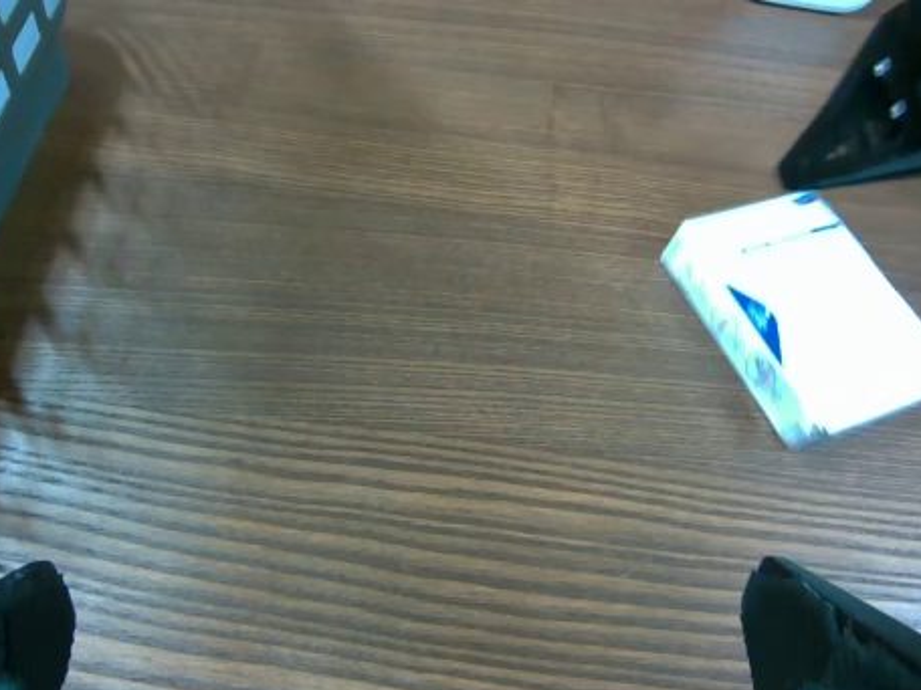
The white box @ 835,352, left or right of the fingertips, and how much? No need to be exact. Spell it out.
Eighteen centimetres right

